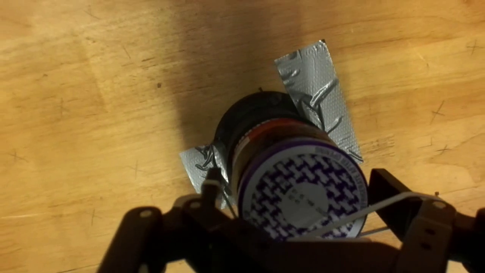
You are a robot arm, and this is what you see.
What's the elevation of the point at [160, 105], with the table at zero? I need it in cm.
0.0 cm

